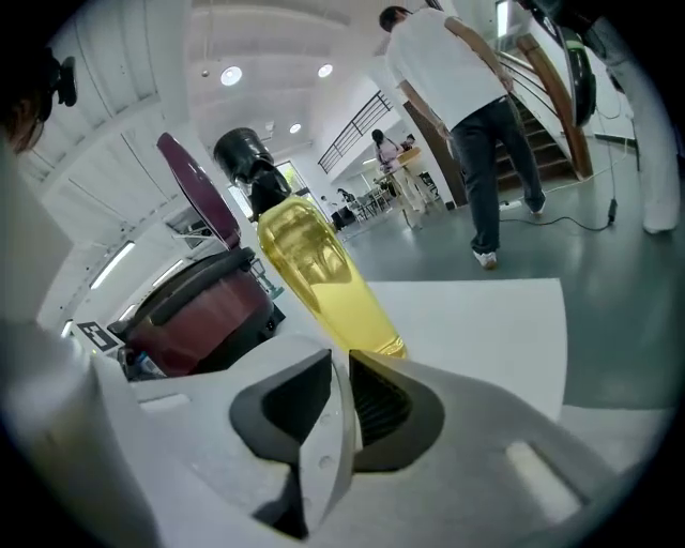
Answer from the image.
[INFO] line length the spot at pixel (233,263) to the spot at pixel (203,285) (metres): 0.06
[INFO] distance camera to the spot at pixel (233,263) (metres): 0.24
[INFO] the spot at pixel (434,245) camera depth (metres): 1.34
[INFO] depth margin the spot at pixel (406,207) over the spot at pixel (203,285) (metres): 1.85
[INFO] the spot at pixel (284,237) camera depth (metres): 0.09
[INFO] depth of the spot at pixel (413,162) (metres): 1.68
